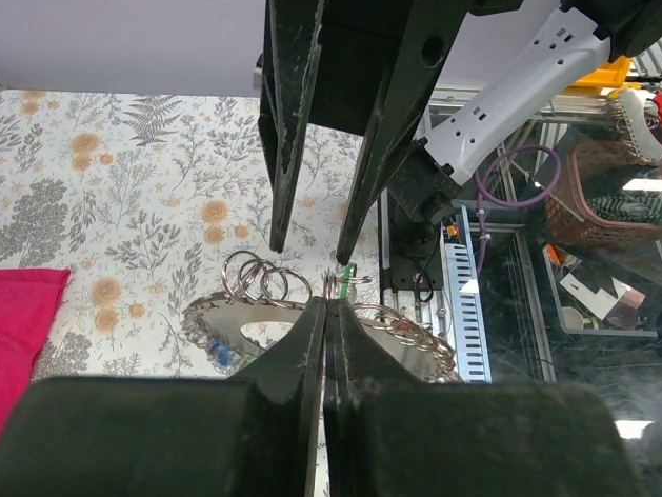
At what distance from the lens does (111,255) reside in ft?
1.868

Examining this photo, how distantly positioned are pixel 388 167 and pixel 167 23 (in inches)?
26.13

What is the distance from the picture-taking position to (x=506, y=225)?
1.989 feet

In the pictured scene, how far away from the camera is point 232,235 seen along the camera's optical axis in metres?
0.590

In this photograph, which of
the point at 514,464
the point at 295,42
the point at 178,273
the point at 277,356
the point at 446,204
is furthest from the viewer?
the point at 178,273

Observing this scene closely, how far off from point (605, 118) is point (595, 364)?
0.470 m

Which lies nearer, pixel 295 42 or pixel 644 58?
pixel 295 42

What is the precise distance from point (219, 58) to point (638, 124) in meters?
0.739

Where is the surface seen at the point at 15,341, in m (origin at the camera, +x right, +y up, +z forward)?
(-0.381, -0.113, 0.489)

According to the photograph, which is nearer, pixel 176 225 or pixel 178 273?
pixel 178 273

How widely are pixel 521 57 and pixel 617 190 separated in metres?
0.491

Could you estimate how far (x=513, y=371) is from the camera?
1.645ft

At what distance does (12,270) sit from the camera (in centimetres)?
54.7

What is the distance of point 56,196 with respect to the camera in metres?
0.617

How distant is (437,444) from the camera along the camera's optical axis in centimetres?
3.0

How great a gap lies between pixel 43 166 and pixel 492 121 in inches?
25.95

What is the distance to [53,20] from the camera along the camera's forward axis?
670 millimetres

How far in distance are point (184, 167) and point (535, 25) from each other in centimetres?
62.4

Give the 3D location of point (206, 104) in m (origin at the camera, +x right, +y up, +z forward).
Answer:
(-0.217, 0.251, 0.717)

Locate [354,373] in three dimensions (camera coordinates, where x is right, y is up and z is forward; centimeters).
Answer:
(0.5, -2.4, 8.0)

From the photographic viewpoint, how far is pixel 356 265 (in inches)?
21.84

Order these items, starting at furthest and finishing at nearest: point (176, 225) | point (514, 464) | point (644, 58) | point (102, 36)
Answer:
1. point (644, 58)
2. point (102, 36)
3. point (176, 225)
4. point (514, 464)
